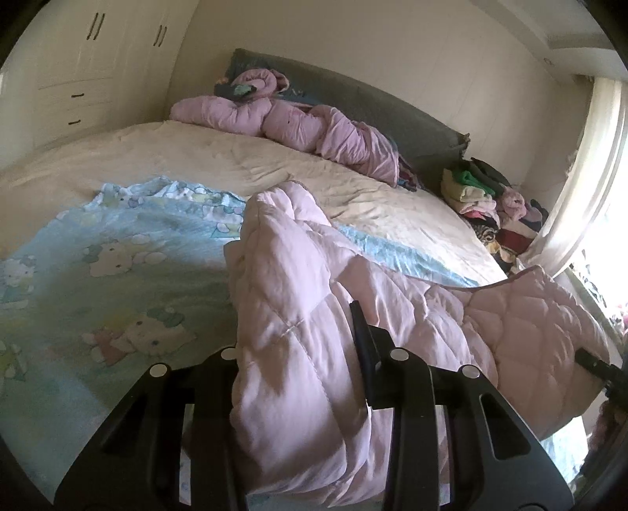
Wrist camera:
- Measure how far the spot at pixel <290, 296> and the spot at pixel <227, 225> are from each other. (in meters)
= 0.332
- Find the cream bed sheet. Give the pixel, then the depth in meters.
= <196, 157>, 0.686 meters
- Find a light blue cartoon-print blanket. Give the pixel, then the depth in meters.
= <118, 283>, 0.226 meters
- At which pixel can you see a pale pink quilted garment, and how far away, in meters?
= <298, 283>, 0.105 meters
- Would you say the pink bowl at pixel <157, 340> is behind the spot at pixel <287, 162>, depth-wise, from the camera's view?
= no pink bowl in view
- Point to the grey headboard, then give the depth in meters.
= <353, 94>, 1.601 meters
